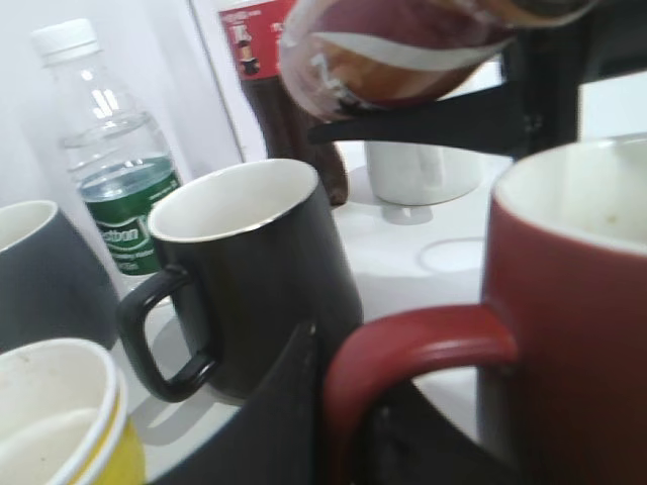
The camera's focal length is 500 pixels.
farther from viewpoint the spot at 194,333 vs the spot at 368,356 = The spot at 194,333.
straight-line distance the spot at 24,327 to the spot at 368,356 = 18.3 centimeters.
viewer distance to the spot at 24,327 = 20.6 centimeters.
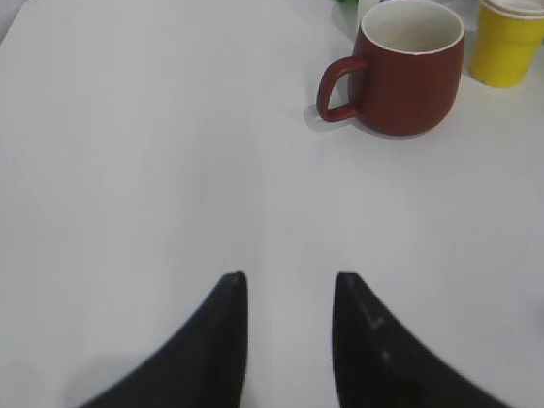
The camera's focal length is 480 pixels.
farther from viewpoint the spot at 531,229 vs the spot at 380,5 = The spot at 380,5.
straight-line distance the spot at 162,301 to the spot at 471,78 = 32.5 centimeters.
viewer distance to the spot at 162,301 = 30.4 centimeters.
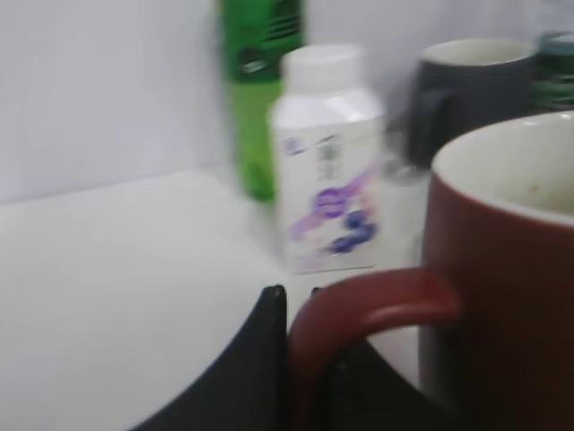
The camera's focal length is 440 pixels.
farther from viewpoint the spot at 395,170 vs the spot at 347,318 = The spot at 395,170.
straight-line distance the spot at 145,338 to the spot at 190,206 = 13.1 centimeters.
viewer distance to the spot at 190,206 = 33.5 centimeters.
